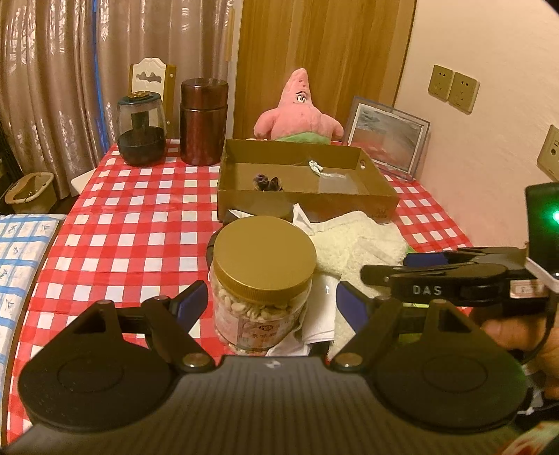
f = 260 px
Input: Looking at this photo, what's the depth of pixel (321, 91) in inches?
Output: 26.2in
Input: How much distance separates the camera from pixel (74, 236) in inches?
Output: 14.2in
Input: In terms of distance to the camera, which is greater: pixel (335, 41) or pixel (191, 28)?
Output: Pixel (191, 28)
Input: In this image, which is closer: pixel (164, 236) or pixel (450, 254)?
Output: Pixel (450, 254)
Input: how far away is pixel (312, 217) from the camera in this shot
[inches]
Output: 18.1in
Input: I need the actual distance from pixel (74, 236) to pixel (191, 28), not the on-screen one. [inches]
Output: 50.6in
